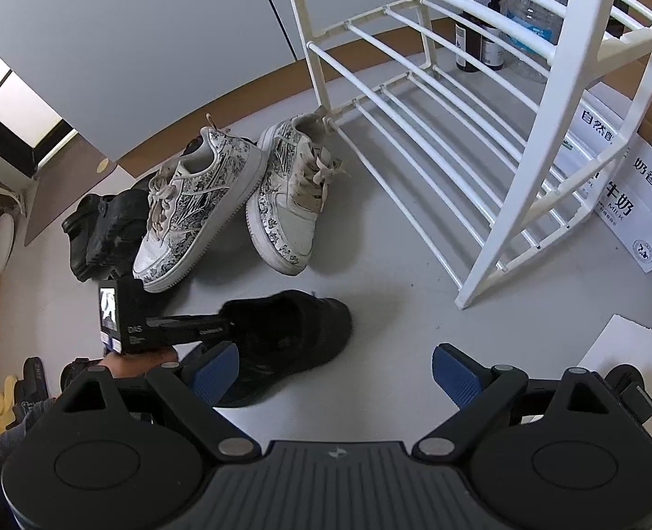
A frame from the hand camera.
The estimated depth of the surface at (569, 157) from the camera is 42.5 centimeters.
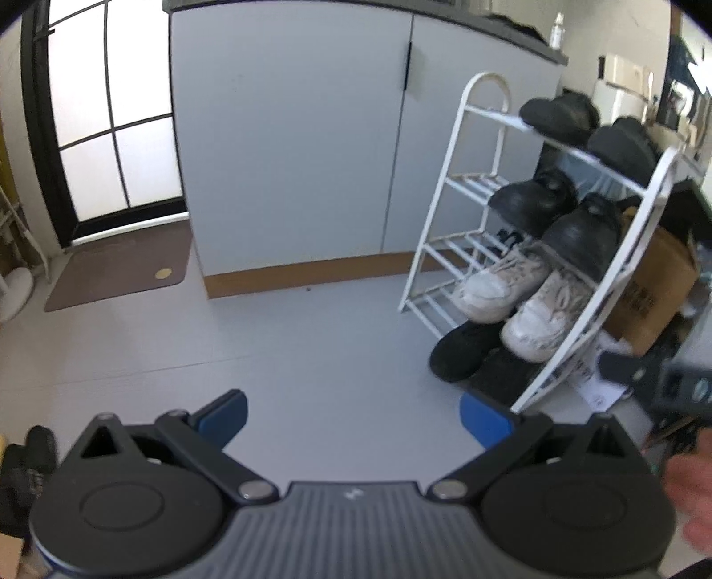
The estimated depth of the surface at (377, 244) from the camera is 88.2 centimeters.
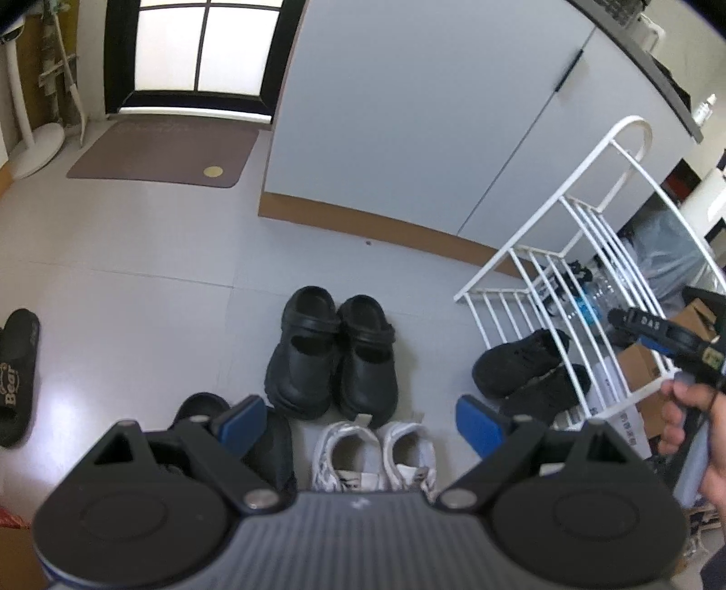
The estimated depth of the surface at (129, 180) from the camera is 70.3 centimeters.
